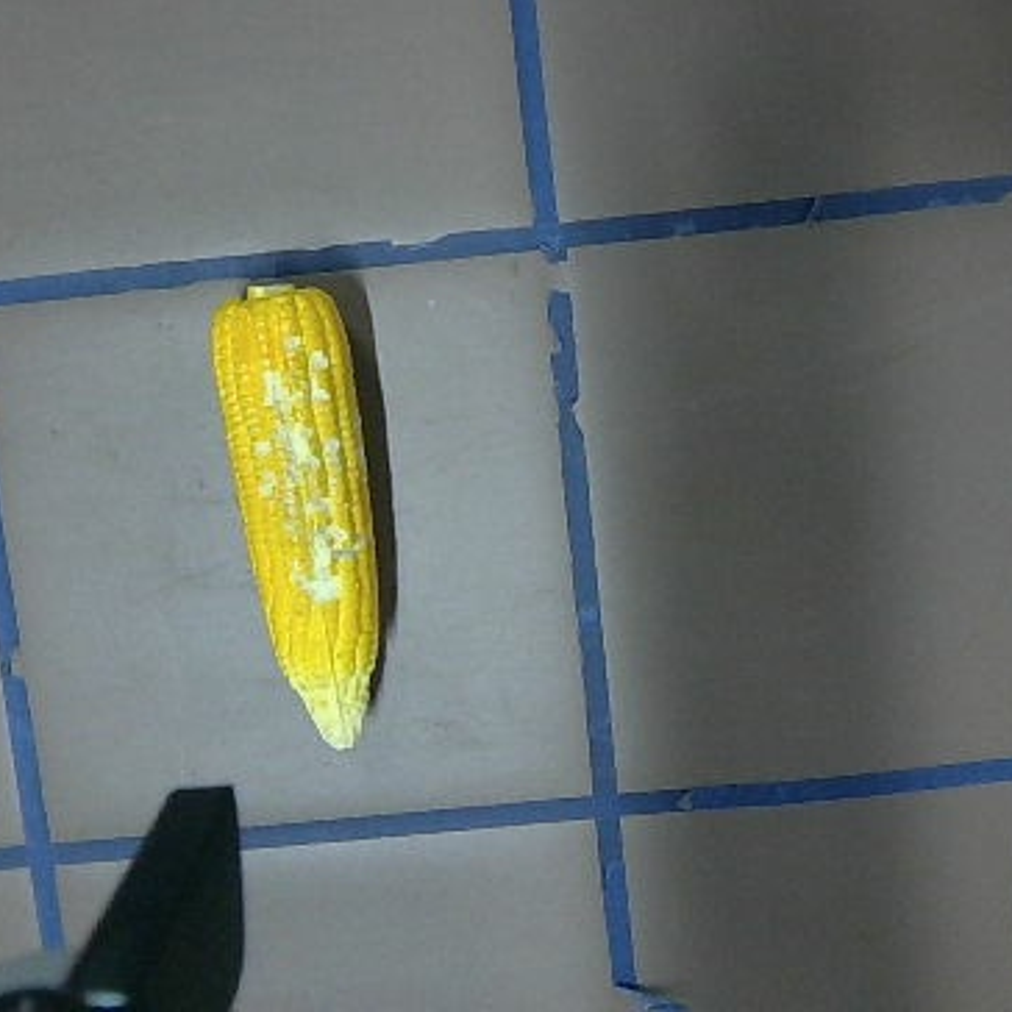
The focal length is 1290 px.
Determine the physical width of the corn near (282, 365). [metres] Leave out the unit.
0.046
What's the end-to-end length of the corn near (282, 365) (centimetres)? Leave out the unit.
18.3
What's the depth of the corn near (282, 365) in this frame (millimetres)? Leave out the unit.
467
